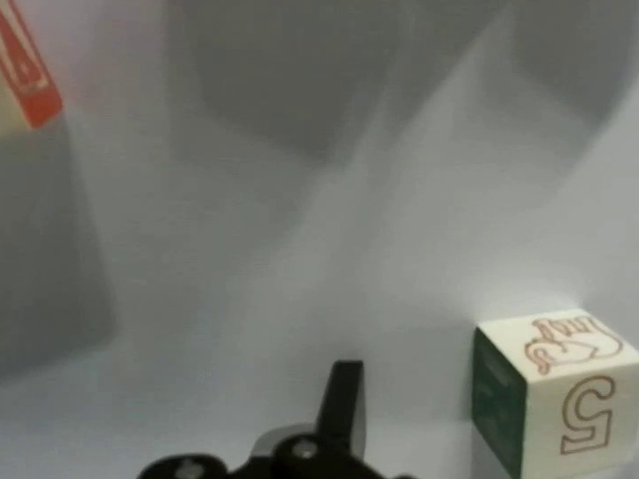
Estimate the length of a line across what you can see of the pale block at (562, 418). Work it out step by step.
Actual size: about 4.1 cm
Edges: (548, 312), (571, 477)
Size in the image = sqrt((571 - 548)^2 + (477 - 312)^2) = 167 px
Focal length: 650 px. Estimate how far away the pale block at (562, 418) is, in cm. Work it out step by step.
Depth = focal length * actual size / size in the image = 650 * 4.1 / 167 = 16.0 cm
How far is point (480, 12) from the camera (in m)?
0.137
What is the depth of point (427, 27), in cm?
13.6
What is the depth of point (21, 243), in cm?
13.0
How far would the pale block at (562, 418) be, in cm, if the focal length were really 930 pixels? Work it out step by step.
Depth = focal length * actual size / size in the image = 930 * 4.1 / 167 = 22.8 cm
